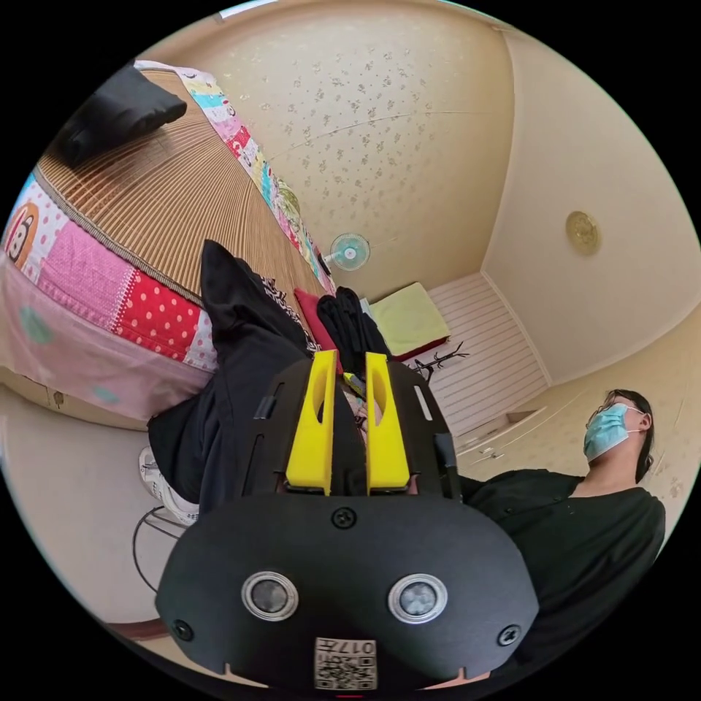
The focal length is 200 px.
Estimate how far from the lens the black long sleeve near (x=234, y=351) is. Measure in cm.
31.3 cm
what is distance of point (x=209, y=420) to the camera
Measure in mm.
252 mm
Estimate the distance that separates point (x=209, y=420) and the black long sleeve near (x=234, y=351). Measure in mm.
121 mm
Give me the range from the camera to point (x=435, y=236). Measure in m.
2.647 m
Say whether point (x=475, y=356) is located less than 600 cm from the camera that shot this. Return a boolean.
True
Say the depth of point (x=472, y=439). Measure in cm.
290.0 cm
